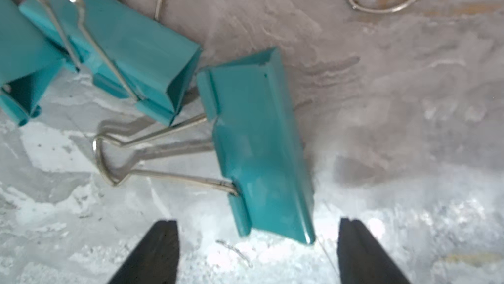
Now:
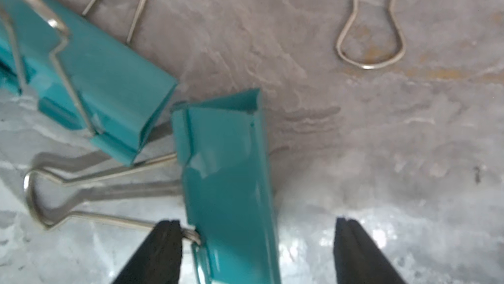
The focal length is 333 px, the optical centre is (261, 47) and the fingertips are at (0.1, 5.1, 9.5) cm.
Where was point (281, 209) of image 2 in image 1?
[312, 161]
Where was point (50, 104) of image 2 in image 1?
[101, 78]
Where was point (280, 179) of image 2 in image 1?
[308, 132]
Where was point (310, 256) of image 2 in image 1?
[346, 206]
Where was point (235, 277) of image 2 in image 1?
[271, 224]
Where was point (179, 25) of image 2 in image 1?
out of view
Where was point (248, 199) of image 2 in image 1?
[274, 149]
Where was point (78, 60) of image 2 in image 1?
[109, 34]
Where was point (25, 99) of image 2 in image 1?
[84, 77]
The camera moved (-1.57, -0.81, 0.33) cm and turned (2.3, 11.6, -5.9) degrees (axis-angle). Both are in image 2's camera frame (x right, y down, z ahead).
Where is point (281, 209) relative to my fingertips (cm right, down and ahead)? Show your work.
Same point in image 1: (312, 161)
Lens distortion: small
Without the rotation = (312, 161) rotated by (-2.3, -11.6, 5.9) degrees = (232, 177)
Disparity in x = 232 - 281 = -49 px
Pixels from centre = 232 - 261 = -29 px
Depth = (focal length * move right - pixels from centre * move ahead) / disparity = (333 * (-1.57) - (-29) * 0.33) / (-49) = (-522.81 - (-9.57)) / (-49) = -513.24 / (-49) = 10.5 cm
Right of the camera ~ 0.6 cm
Down from the camera ~ 4.8 cm
From the fingertips = (right, down, depth) - fingertips = (0.6, 4.8, 10.5) - (0.1, 5.1, 9.5) = (0.5, -0.3, 1.0) cm
Would the fingertips close on that exact spot? maybe
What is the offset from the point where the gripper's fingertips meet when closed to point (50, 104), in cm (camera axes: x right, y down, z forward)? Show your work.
Same point in image 1: (101, 78)
Lens distortion: small
Without the rotation = (101, 78) rotated by (-2.3, -11.6, 5.9) degrees = (3, 74)
Disparity in x = 3 - 50 = -47 px
Pixels from centre = 3 - 261 = -258 px
Depth = (focal length * move right - pixels from centre * move ahead) / disparity = (333 * (-1.57) - (-258) * 0.33) / (-47) = (-522.81 - (-85.14)) / (-47) = -437.67 / (-47) = 9.3 cm
Right of the camera = (x - centre x) * depth / focal length = (50 - 261) * 9.3 / 333 = -5.9 cm
Down from the camera = (y - centre y) * depth / focal length = (104 - 47) * 9.3 / 333 = 1.6 cm
From the fingertips = (right, down, depth) - fingertips = (-5.9, 1.6, 9.3) - (0.1, 5.1, 9.5) = (-6.0, -3.5, -0.2) cm
Would the fingertips close on that exact spot? no
